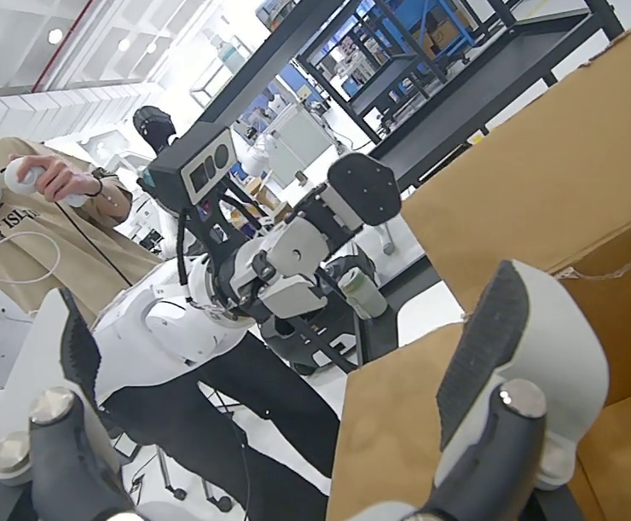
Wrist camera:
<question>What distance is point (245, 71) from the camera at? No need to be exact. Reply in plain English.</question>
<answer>From where the picture was taken, point (245, 71) is about 27 in away.</answer>
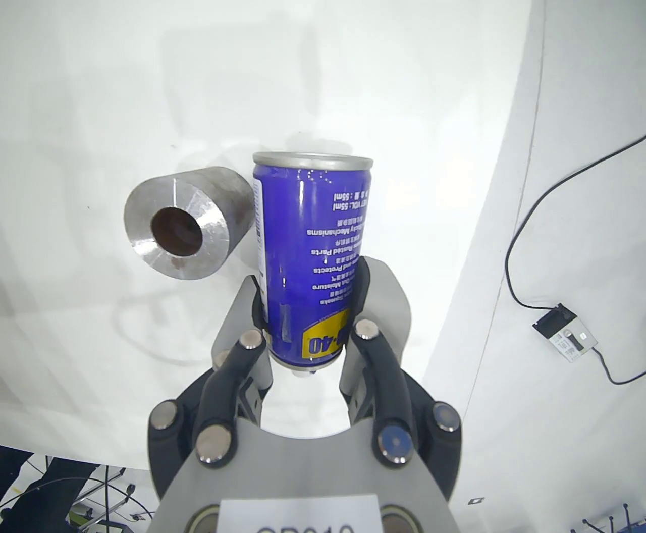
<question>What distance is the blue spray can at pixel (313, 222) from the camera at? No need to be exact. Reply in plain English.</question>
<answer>From where the picture was taken, the blue spray can at pixel (313, 222) is about 3 in away.</answer>
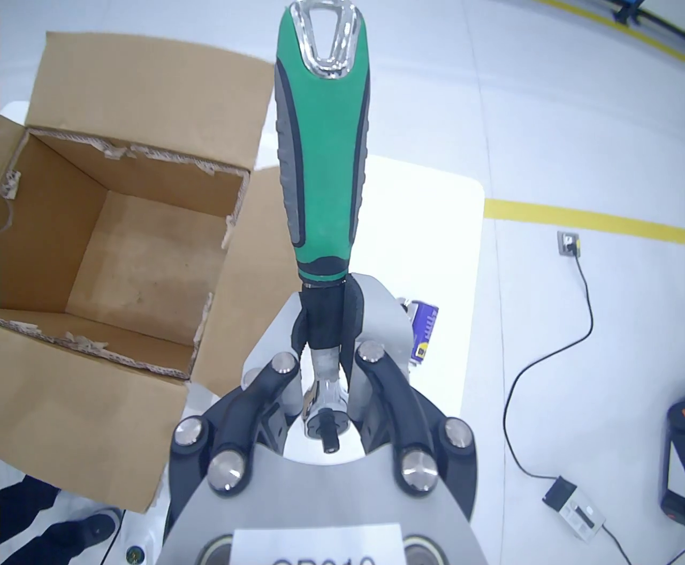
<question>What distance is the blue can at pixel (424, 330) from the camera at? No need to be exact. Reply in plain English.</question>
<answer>From where the picture was taken, the blue can at pixel (424, 330) is about 15 in away.</answer>
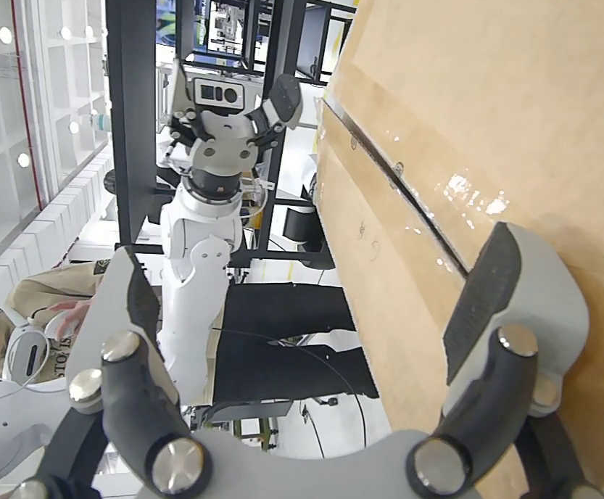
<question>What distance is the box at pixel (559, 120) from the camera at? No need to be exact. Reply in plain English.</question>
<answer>From where the picture was taken, the box at pixel (559, 120) is about 3 in away.</answer>
